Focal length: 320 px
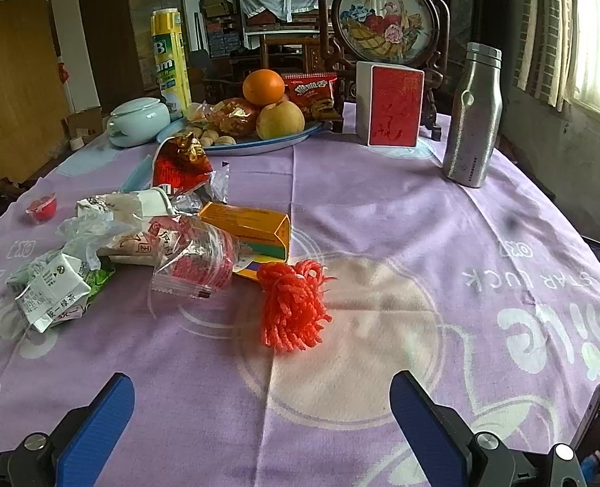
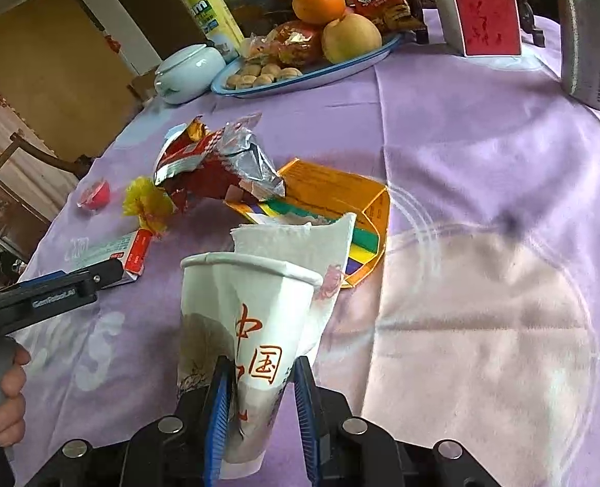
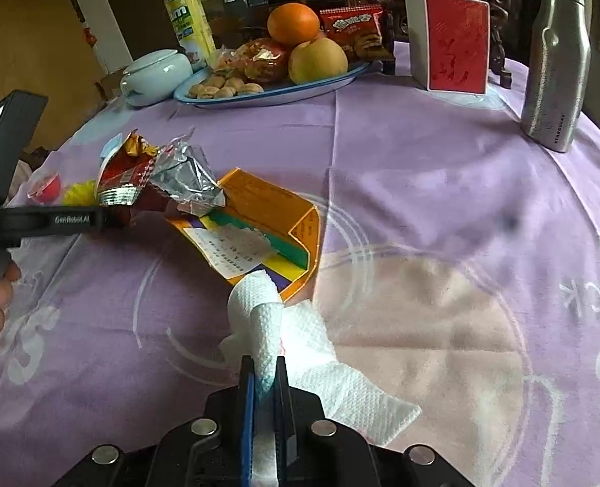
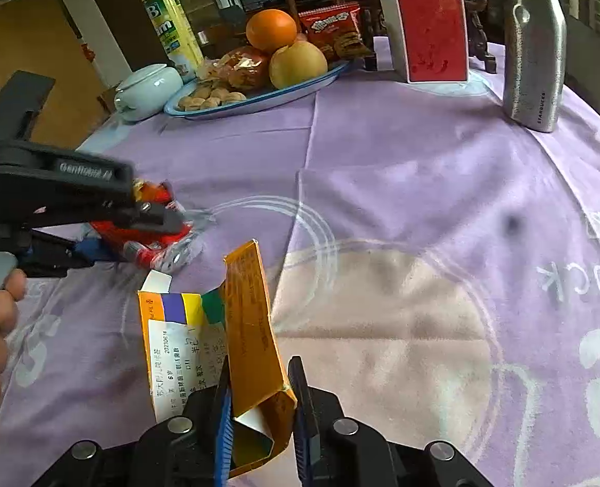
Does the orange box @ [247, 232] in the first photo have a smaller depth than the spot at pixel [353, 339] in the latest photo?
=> No
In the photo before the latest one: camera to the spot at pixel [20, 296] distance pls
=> Approximately 8.4 in
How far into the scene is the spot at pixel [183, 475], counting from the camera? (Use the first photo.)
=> Approximately 5.2 in
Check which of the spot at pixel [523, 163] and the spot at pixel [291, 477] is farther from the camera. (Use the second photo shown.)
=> The spot at pixel [523, 163]
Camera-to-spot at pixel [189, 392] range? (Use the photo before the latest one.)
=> Approximately 5.6 in
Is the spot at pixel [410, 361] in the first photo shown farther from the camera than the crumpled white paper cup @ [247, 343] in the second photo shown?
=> Yes
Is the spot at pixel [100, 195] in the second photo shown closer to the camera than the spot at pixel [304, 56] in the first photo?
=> Yes
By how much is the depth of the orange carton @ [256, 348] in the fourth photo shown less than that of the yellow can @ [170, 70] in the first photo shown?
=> 18.9 in
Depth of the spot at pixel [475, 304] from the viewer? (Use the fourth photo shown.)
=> Approximately 6.0 in
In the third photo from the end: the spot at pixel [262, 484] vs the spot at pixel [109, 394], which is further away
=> The spot at pixel [109, 394]
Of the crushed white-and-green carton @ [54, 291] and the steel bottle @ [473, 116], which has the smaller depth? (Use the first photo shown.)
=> The crushed white-and-green carton
